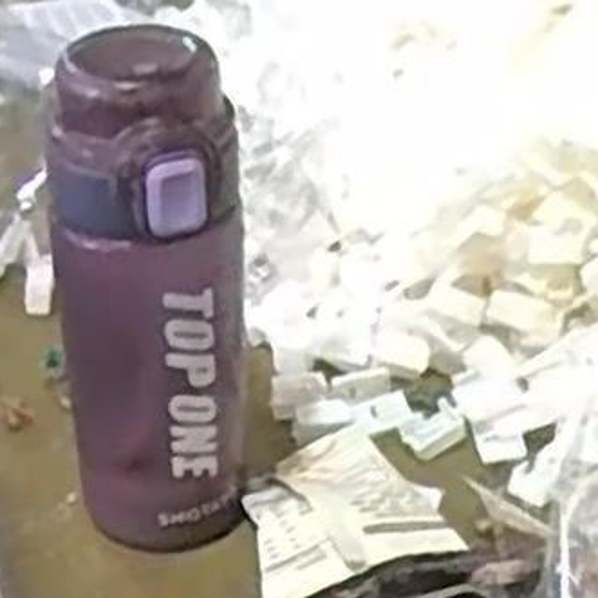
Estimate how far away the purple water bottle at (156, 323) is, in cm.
48.4
